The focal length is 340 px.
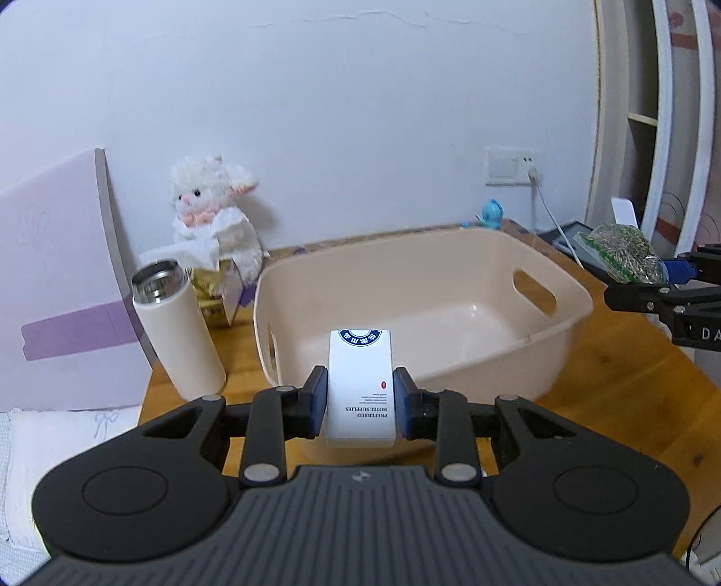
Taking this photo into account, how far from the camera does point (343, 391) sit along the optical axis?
5.36 inches

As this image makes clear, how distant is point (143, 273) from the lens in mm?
278

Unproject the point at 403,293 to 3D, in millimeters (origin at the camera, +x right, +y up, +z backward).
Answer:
(54, 1, -422)

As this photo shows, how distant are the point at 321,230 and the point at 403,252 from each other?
31.8 cm

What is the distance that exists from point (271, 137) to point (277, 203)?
131 millimetres

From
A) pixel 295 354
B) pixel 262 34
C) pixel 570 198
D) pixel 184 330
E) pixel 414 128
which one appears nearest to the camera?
pixel 184 330

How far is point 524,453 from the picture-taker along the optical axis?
0.06 metres

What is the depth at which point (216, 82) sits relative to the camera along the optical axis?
18.58 inches

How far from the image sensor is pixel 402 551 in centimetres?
4.0

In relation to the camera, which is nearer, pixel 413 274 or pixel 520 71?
pixel 413 274

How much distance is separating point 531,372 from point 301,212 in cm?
52.2

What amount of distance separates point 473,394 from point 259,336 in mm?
171

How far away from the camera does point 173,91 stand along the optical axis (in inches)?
17.88

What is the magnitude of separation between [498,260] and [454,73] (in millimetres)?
433

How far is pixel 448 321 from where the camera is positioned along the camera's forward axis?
43.3cm

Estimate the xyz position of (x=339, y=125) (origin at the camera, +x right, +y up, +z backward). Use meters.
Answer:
(-0.041, 0.314, -0.573)

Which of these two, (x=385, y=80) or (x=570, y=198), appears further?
(x=570, y=198)

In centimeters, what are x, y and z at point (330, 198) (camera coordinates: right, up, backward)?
(-6.1, 18.9, -64.4)

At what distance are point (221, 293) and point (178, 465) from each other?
0.42m

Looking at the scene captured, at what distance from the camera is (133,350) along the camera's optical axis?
0.56m

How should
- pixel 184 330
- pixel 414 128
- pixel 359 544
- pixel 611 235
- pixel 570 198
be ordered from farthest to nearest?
pixel 570 198 → pixel 414 128 → pixel 184 330 → pixel 611 235 → pixel 359 544

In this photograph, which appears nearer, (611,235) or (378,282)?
(611,235)

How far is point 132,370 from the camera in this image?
579 millimetres
